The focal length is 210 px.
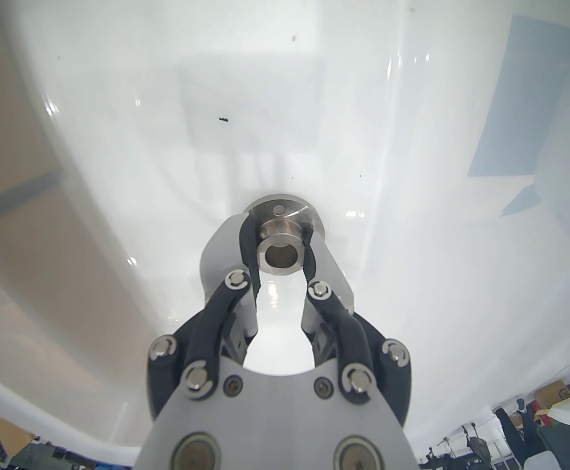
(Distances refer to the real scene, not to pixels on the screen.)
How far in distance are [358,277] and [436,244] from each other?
2.42 inches

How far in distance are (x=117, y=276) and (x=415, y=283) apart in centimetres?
23.4

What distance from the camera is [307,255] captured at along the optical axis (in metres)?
0.115

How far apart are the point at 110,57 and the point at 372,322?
261 millimetres

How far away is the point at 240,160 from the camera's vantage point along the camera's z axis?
0.116 metres

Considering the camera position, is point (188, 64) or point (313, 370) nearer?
point (313, 370)

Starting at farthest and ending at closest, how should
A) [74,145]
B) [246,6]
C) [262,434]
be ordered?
1. [74,145]
2. [246,6]
3. [262,434]

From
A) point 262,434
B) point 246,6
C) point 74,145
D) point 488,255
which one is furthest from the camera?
point 488,255

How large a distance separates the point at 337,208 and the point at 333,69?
7.2cm

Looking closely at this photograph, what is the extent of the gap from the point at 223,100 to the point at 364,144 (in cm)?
7.6

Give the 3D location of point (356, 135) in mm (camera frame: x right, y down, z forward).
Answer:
(42, -55, 111)

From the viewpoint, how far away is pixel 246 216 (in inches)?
4.70

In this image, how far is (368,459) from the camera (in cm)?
4.6

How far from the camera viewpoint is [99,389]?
0.401 feet

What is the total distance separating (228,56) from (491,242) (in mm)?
219

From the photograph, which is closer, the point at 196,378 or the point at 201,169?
the point at 196,378

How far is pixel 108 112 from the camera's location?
0.100m

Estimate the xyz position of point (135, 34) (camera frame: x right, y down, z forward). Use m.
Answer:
(-0.062, -0.089, 0.084)

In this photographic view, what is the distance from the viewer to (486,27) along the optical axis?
3.31 inches

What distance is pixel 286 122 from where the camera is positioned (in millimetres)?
107

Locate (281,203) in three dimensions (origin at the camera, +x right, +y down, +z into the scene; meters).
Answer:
(0.002, -0.020, 0.125)

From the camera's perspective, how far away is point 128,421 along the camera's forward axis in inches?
5.24

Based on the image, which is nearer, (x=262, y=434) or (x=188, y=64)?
(x=262, y=434)
